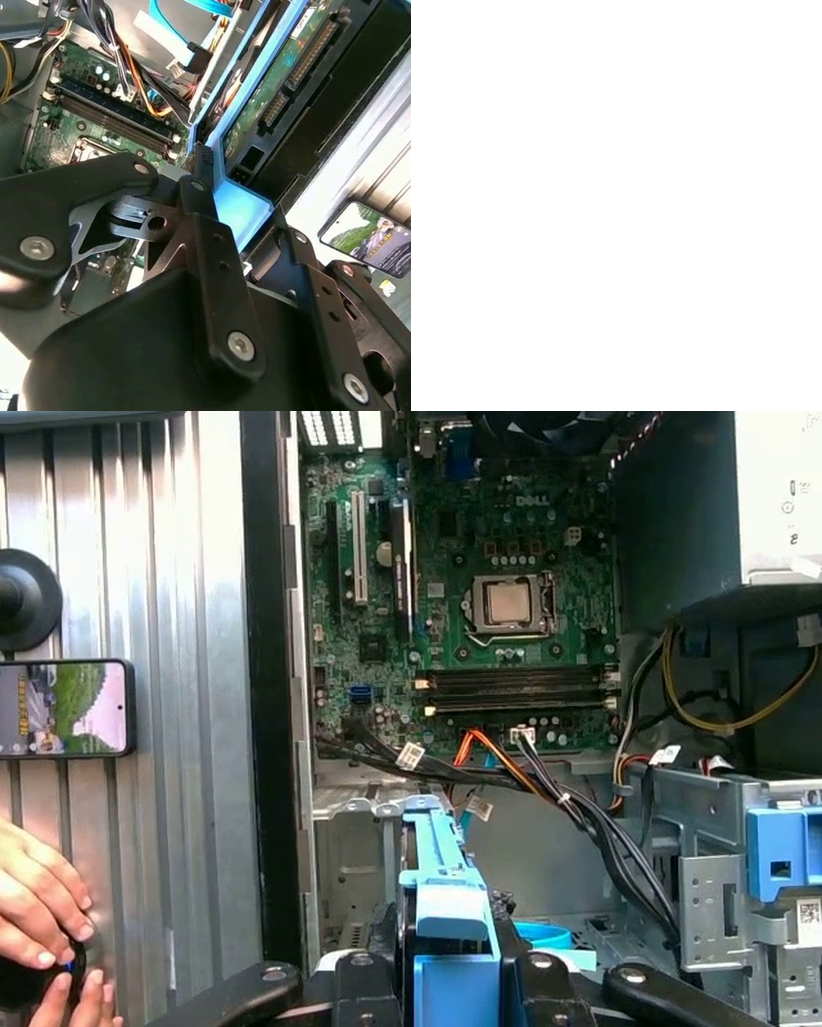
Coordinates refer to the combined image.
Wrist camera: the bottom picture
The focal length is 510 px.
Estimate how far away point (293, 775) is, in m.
0.247
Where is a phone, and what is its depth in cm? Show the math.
Pixel: (65, 706)
Endpoints: (67, 659), (67, 756)
Size in the image = 756 - 659 = 97 px
Physical size ≈ 7.8 cm
Depth = focal length × physical size / size in the image = 510 × 7.8 / 97 = 41.0 cm
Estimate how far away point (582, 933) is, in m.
0.409
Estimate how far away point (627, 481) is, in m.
0.395
